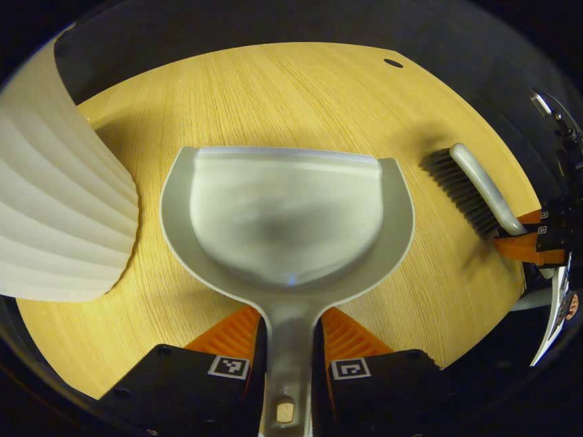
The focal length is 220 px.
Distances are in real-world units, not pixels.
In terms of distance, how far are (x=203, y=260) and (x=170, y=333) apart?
8.5 centimetres

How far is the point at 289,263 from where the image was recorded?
157mm

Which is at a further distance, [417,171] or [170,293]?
[417,171]

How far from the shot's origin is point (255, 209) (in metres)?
0.164

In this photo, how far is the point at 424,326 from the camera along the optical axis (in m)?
0.153

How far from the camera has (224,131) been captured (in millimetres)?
203

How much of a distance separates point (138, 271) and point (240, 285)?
100 millimetres

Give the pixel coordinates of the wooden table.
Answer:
(273, 97)

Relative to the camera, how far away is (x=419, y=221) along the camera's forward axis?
187 millimetres

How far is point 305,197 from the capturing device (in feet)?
0.549

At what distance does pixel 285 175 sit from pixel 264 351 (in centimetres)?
13.9

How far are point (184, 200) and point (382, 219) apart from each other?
0.158 m

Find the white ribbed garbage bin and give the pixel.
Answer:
(51, 204)

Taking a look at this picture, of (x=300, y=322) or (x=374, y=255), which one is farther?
(x=374, y=255)

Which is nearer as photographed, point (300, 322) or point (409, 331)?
point (300, 322)

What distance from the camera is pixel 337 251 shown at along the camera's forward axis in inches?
6.31

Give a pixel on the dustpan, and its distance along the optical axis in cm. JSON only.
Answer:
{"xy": [287, 219], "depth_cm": 16.4}

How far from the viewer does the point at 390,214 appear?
0.517ft

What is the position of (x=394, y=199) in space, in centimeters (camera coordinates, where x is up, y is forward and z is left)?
(1.7, 15.7, -8.2)

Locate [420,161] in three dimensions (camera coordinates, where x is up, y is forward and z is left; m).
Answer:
(0.074, 0.212, -0.150)
